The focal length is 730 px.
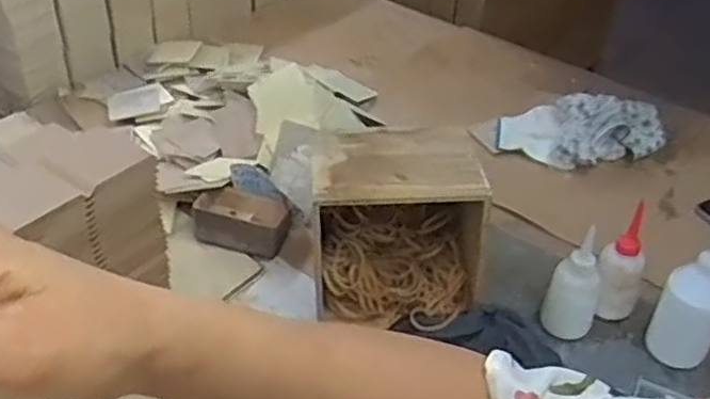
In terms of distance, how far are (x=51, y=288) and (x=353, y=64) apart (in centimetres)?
125.7

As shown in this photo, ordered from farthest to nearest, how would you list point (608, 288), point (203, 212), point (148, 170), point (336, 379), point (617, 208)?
point (617, 208)
point (203, 212)
point (608, 288)
point (148, 170)
point (336, 379)

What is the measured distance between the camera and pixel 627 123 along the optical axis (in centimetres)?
122.1

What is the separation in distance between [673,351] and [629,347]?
5.1 centimetres

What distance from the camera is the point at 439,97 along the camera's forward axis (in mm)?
1446

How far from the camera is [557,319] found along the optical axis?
0.94 meters

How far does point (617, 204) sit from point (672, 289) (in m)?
0.35

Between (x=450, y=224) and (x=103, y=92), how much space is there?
71.4 centimetres

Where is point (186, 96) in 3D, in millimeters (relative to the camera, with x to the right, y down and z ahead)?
(-296, -180, 1285)

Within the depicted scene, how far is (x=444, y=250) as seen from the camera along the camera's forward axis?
0.94m

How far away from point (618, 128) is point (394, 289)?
54.9cm

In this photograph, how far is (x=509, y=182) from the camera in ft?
3.75

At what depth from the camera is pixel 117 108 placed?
49.43 inches

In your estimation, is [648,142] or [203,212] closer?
[203,212]

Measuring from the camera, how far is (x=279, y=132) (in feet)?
3.68

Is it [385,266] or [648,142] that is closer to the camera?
[385,266]

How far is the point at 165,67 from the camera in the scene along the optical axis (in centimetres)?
139.1

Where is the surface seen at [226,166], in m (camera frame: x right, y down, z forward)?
(-0.186, -0.047, 1.059)

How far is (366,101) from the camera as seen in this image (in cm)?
133.6

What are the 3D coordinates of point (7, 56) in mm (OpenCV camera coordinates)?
(-604, -249, 1277)

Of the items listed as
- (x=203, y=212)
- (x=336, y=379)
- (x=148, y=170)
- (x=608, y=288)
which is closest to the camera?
(x=336, y=379)

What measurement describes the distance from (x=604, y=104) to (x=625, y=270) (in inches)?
15.94

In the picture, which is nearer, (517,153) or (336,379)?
(336,379)
